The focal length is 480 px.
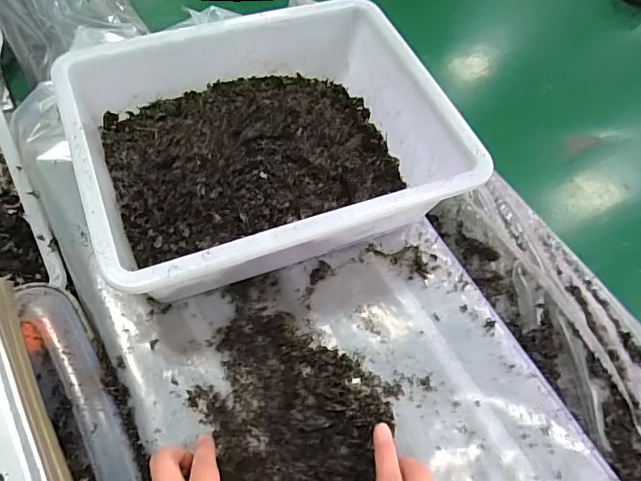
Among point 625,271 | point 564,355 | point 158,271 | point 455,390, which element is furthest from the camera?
point 625,271

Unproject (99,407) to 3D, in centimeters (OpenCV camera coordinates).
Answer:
(-20.3, 15.3, 41.1)

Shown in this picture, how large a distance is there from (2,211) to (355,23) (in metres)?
0.530

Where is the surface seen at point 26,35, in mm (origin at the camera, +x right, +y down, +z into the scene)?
(-452, -315, 696)

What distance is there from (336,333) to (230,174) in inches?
7.37

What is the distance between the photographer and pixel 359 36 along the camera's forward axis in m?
0.586

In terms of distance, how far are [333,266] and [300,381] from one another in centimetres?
12.5

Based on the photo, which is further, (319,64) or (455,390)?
(319,64)

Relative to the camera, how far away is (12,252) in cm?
58.3

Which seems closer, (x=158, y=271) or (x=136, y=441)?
(x=158, y=271)

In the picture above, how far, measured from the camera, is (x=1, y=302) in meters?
0.362

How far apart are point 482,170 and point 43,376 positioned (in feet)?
1.463

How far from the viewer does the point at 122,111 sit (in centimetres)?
53.1

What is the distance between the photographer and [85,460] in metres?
0.383

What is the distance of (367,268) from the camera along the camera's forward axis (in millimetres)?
515

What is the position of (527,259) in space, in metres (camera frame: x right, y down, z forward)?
(0.235, 0.022, 0.587)

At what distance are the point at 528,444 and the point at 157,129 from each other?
481 mm

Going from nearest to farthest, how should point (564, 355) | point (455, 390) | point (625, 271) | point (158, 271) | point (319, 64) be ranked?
point (158, 271)
point (455, 390)
point (564, 355)
point (319, 64)
point (625, 271)

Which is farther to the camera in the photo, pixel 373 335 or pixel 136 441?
pixel 373 335

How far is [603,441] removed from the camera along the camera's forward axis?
50.9 centimetres

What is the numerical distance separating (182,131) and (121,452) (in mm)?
316

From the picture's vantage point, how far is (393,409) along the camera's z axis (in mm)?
447

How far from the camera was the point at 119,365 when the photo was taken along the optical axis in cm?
43.1
